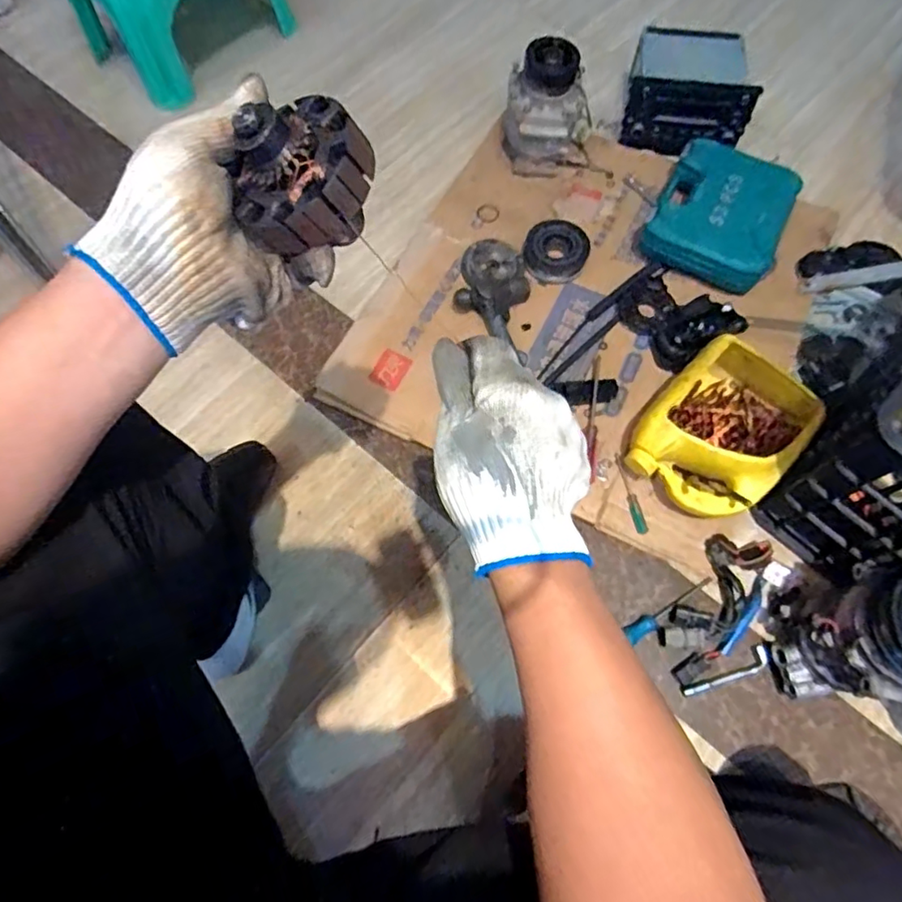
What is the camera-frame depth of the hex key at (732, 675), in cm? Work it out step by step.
Edges: (685, 697), (769, 652)
Actual span parallel to the image plane ≈ 11.8 cm
Span in pixels = √((769 − 685)² + (697 − 652)²) = 95 px
Focal length ≈ 590 px
Depth = focal length × actual span ÷ span in pixels = 590 × 11.8 ÷ 95 = 73.3 cm
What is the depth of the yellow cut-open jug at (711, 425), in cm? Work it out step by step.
Edges: (777, 367), (672, 503)
Actual span parallel to the image plane ≈ 23.2 cm
Span in pixels = √((777 − 672)² + (503 − 367)²) = 172 px
Depth = focal length × actual span ÷ span in pixels = 590 × 23.2 ÷ 172 = 79.6 cm
